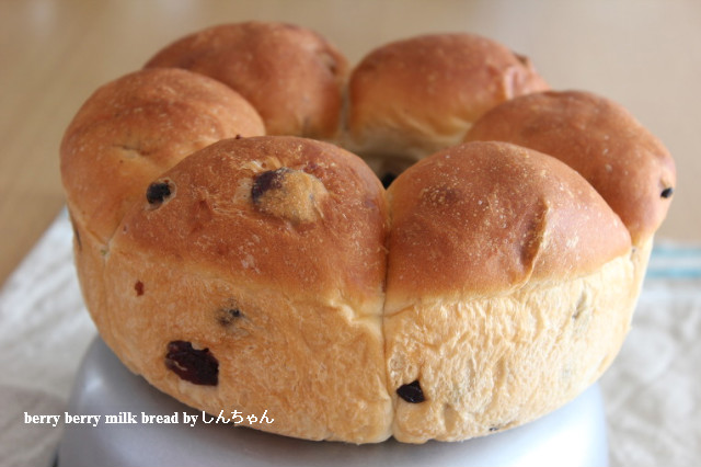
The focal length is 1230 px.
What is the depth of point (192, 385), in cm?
36.2
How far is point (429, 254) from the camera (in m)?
0.341
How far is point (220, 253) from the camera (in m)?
0.341
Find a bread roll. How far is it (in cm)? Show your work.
Location: (259, 286)
Edges: (175, 166), (364, 442)
Apparent size = sqrt((364 - 175)**2 + (442 - 166)**2) = 335 px
Real size ~ 9.5 cm
Distance from the camera = focal length * real size / apparent size = 1230 * 9.5 / 335 = 34.9 cm
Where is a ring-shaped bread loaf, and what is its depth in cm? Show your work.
Location: (351, 247)
Edges: (70, 207), (644, 260)
Apparent size = sqrt((644 - 70)**2 + (260 - 207)**2) = 576 px
Real size ~ 16.7 cm
Distance from the camera = focal length * real size / apparent size = 1230 * 16.7 / 576 = 35.7 cm
